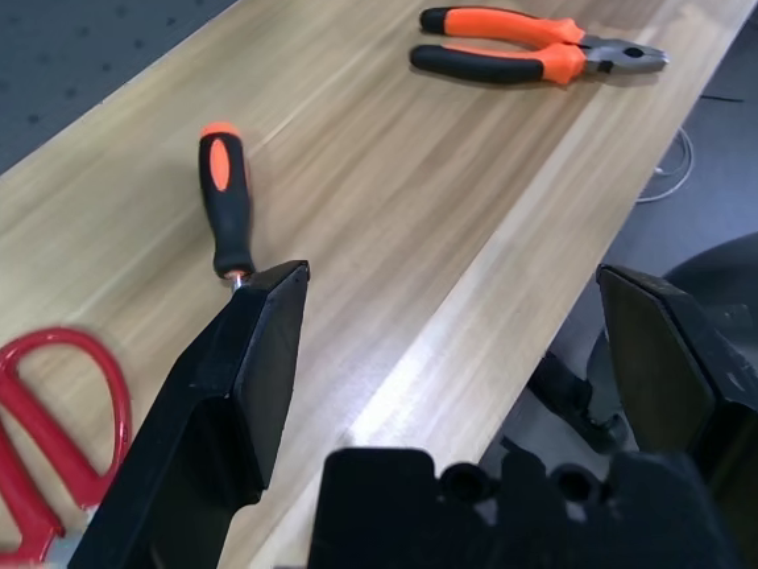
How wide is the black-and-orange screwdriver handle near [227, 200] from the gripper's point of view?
0.022 m
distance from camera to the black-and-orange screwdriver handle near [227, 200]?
0.257 m
